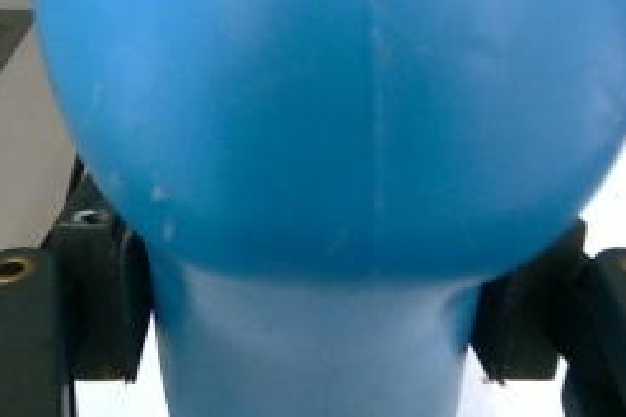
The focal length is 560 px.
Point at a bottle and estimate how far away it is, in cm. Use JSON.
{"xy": [339, 64], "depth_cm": 4.4}
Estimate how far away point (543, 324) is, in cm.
7.6
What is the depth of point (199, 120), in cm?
4.7
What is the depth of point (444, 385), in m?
0.079
